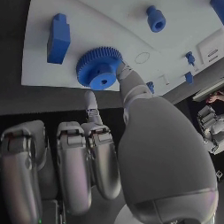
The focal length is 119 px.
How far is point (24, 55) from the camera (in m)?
0.087
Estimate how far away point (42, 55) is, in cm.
9.7
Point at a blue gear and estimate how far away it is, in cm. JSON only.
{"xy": [98, 67], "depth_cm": 12.8}
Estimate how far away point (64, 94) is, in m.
0.186
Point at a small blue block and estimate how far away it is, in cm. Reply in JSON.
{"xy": [59, 36], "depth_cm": 6.6}
